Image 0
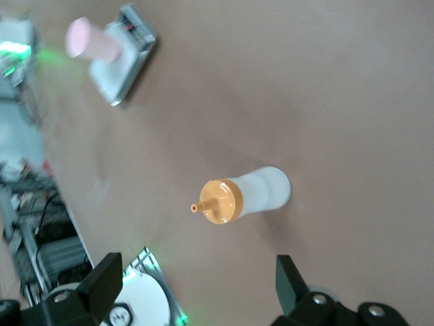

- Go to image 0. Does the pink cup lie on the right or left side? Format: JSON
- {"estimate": "left"}
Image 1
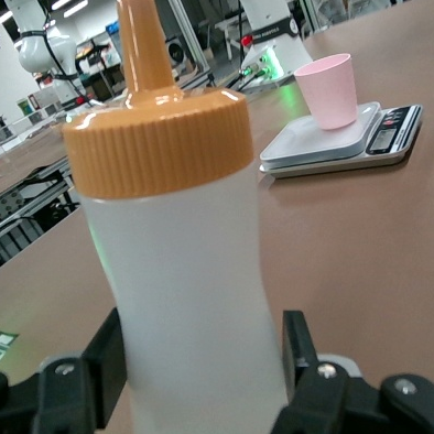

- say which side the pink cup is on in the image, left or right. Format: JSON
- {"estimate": "right"}
